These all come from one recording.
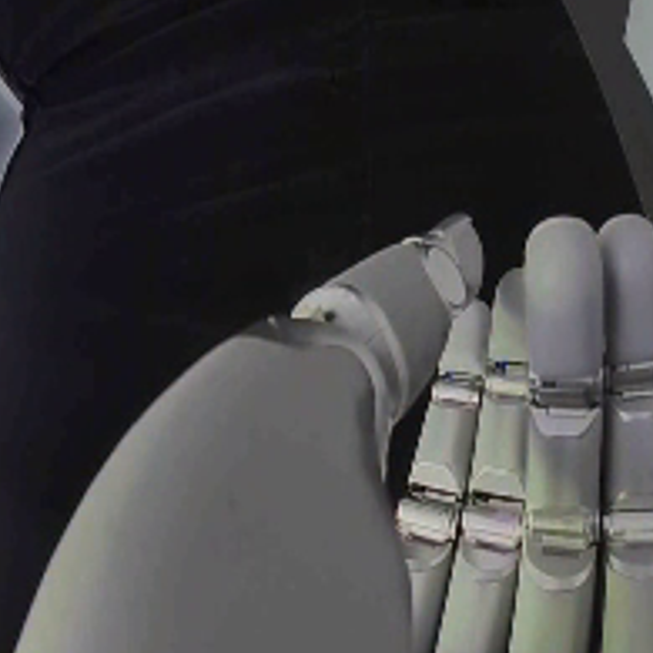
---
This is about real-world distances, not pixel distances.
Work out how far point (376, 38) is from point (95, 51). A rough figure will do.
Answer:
114 centimeters
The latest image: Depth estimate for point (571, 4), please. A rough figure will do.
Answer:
43 centimeters
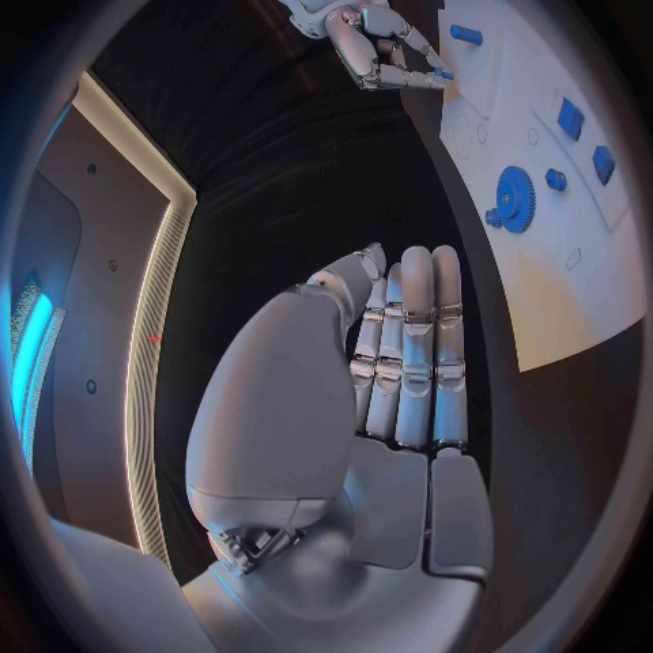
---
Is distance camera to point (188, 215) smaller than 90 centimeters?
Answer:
no
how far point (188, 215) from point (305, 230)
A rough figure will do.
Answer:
143 centimeters
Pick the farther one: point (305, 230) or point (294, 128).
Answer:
point (294, 128)
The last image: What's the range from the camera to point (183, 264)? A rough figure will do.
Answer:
117 centimeters
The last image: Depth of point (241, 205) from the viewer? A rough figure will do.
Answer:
103 centimeters
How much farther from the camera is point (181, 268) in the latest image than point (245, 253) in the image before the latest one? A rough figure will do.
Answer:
29 centimeters
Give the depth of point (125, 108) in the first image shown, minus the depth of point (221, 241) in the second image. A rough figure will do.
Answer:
24 centimeters
